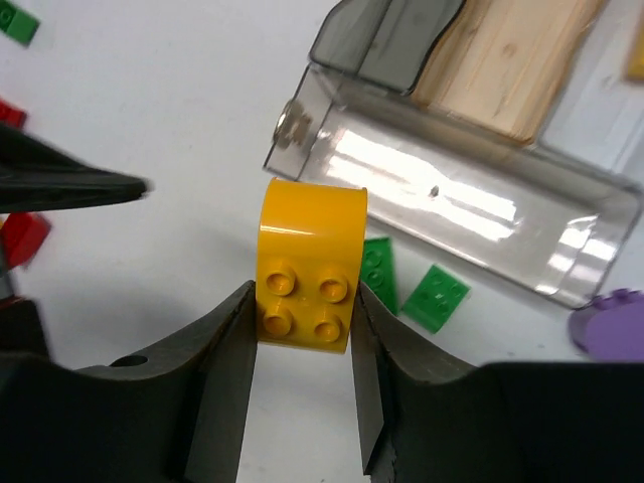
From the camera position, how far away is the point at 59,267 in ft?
1.355

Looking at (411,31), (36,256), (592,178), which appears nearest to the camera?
(592,178)

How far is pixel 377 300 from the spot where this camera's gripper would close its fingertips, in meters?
0.035

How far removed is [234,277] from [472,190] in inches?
8.46

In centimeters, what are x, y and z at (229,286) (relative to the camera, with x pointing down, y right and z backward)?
(3.6, -8.4, -36.0)

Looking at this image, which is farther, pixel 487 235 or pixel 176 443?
pixel 487 235

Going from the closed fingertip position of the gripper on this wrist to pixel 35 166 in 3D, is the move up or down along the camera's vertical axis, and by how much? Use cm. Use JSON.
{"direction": "up", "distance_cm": 4.7}

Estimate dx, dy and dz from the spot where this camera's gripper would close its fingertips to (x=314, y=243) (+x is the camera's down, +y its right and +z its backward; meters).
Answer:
(-0.018, 0.004, 0.029)

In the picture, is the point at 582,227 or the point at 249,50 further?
the point at 249,50

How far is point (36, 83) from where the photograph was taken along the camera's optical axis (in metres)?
0.420

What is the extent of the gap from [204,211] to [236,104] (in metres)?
0.103

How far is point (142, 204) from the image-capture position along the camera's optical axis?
1.262ft

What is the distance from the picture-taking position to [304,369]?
34.1cm

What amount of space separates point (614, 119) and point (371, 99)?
0.174 m

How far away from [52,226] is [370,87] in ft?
1.198

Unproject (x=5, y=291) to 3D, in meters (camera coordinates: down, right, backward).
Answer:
(0.019, -0.139, -0.170)

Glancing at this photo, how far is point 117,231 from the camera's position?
0.393 metres

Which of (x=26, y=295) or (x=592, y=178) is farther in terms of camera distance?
(x=26, y=295)

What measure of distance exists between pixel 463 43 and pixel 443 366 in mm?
304

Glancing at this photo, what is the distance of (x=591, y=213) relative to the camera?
0.926 ft

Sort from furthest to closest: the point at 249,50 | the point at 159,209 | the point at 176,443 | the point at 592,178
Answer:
the point at 159,209
the point at 249,50
the point at 592,178
the point at 176,443

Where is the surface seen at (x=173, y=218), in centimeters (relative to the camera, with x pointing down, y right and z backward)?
(-2.7, -14.2, -37.5)

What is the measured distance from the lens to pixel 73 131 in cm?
40.7

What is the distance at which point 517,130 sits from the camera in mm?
295

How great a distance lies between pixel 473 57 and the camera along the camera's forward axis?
302 mm

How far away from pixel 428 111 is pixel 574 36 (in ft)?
0.443

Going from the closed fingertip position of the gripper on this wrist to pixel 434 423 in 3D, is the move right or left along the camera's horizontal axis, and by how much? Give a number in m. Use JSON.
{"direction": "right", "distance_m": 0.021}
